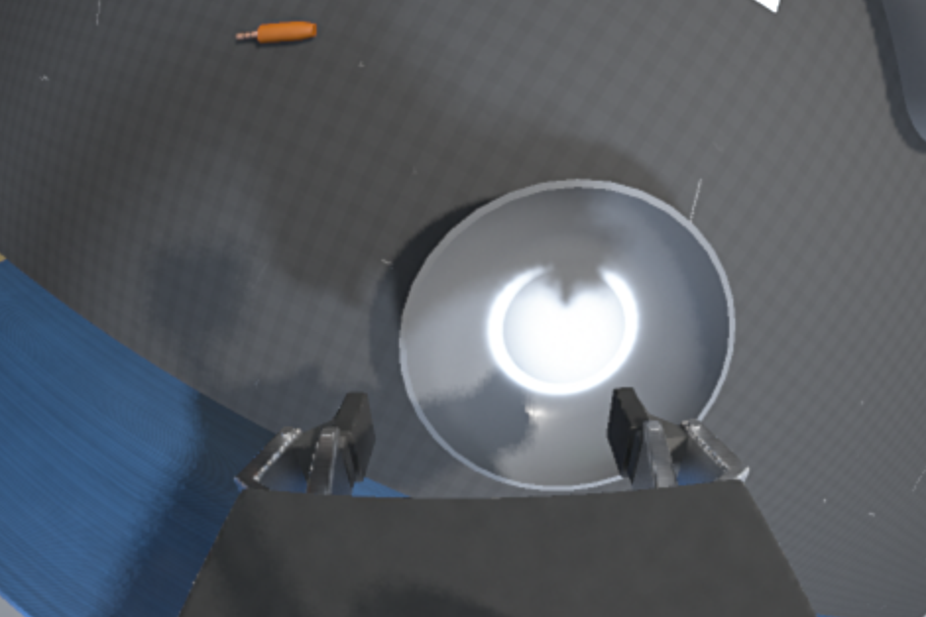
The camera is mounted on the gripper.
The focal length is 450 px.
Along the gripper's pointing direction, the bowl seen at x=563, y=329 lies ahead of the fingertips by 6.5 cm.
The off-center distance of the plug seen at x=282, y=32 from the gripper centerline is 9.4 cm left.
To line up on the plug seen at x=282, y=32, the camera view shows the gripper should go up.
